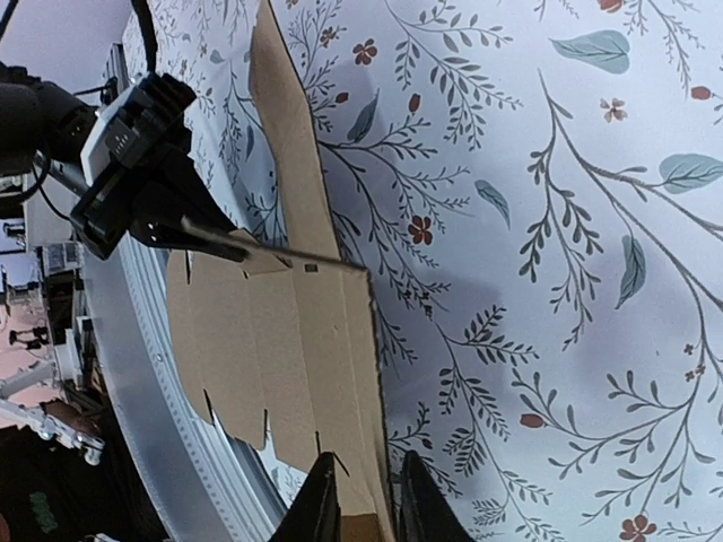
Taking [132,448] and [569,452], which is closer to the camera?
[569,452]

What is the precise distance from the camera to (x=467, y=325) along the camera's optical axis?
0.169 m

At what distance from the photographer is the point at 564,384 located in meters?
0.141

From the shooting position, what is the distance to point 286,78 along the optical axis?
0.215 m

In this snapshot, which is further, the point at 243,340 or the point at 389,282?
the point at 243,340

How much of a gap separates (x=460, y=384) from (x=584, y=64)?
0.152m

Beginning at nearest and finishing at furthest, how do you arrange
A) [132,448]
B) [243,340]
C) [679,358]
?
[679,358]
[243,340]
[132,448]

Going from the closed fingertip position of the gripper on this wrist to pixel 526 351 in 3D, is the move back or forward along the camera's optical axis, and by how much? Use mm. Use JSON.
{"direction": "forward", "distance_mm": 58}

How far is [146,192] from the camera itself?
0.196 metres

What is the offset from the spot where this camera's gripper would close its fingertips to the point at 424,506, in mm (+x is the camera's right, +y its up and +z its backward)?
(11, 5, 26)

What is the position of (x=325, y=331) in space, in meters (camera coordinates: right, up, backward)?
(-0.020, -0.034, -0.207)

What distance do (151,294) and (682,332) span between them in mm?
487

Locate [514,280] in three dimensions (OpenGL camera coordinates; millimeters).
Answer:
(63, -5, -153)

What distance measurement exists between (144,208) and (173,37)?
11.95 inches

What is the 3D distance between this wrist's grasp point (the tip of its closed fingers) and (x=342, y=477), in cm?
14.4

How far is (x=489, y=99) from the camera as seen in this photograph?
15.1 centimetres

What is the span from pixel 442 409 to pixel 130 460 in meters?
1.033

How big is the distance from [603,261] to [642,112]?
0.198 feet

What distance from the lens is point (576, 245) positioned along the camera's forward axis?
135 mm

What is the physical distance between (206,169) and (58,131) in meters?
0.138

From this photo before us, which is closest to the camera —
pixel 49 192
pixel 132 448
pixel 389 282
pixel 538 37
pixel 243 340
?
pixel 538 37

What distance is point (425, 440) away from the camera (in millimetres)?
189

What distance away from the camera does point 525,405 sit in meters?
0.153

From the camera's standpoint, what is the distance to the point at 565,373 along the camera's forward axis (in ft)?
0.462

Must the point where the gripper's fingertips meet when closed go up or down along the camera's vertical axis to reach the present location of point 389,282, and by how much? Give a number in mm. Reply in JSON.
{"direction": "up", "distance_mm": 46}

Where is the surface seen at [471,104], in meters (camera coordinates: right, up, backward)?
(0.048, 0.073, -0.156)
